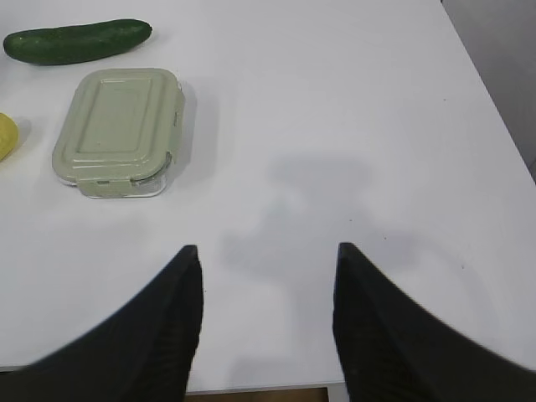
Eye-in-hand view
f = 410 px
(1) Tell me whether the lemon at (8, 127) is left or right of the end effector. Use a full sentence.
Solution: Relative to my fingers, the lemon at (8, 127) is on my left.
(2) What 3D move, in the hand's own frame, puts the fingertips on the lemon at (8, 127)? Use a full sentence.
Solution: In the end effector's own frame, reaching the lemon at (8, 127) takes a move of 25.5 cm to the left, 4.7 cm down and 31.4 cm forward.
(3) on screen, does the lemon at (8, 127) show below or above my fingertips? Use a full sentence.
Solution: In the picture, the lemon at (8, 127) is above the fingertips.
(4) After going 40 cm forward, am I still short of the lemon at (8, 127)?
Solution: no
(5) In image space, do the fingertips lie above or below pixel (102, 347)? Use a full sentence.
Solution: In the picture, the fingertips are above pixel (102, 347).
